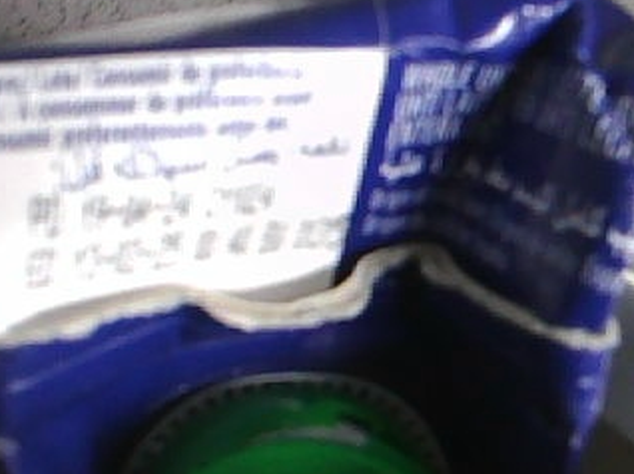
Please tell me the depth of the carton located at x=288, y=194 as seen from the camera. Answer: 76 mm
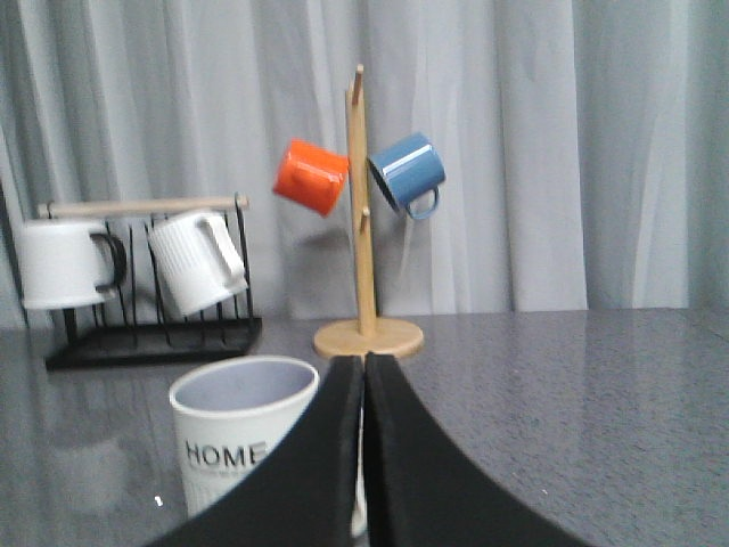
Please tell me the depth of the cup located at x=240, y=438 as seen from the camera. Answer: 283 mm
